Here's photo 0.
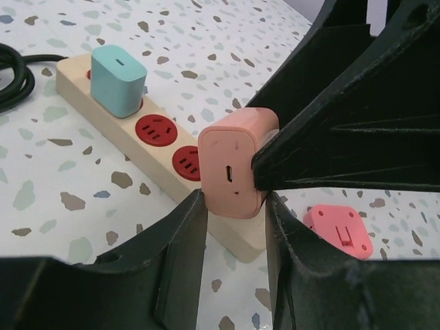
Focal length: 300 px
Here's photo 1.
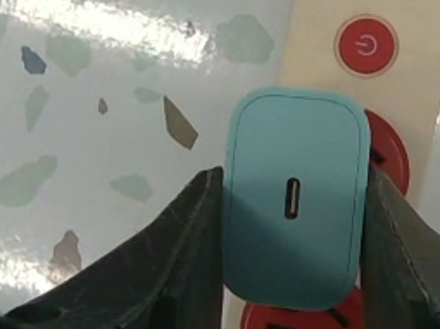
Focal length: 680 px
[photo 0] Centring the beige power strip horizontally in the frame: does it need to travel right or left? right
